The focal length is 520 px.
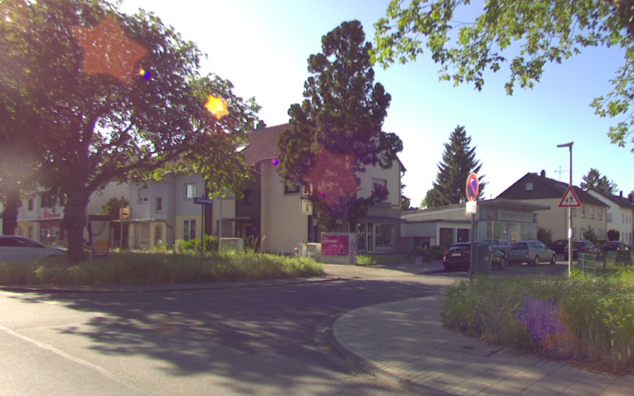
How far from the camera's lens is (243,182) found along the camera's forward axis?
2358 cm

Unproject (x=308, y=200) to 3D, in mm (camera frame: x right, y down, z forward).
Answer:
(-404, 113, 29201)

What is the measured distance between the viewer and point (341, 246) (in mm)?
26740

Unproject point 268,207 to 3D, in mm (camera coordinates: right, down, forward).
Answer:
(-3236, 626, 35884)

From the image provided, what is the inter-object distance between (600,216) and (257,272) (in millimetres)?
65769

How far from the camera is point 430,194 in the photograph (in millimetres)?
62511

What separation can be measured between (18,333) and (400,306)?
6909mm

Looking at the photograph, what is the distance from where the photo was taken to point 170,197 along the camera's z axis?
4411 cm

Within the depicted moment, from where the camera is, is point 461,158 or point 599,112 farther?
point 461,158

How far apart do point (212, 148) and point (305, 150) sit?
9.63 metres

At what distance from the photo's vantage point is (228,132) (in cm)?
2168

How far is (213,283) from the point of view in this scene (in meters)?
17.1

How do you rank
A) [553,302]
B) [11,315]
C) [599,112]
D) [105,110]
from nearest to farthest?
[553,302] < [599,112] < [11,315] < [105,110]

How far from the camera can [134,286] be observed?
53.7ft

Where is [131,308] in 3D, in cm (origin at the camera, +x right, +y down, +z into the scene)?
(-391, 231, 1139)

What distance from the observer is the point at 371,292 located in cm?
1472

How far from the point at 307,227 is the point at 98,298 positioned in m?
19.6

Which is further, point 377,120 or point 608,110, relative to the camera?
point 377,120

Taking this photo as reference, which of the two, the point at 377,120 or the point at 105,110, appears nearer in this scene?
the point at 105,110

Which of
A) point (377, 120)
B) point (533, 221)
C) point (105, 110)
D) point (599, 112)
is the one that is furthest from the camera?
point (533, 221)

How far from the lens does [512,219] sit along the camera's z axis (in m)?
44.3

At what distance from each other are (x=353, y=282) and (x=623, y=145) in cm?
1153

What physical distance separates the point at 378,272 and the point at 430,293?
30.0 ft
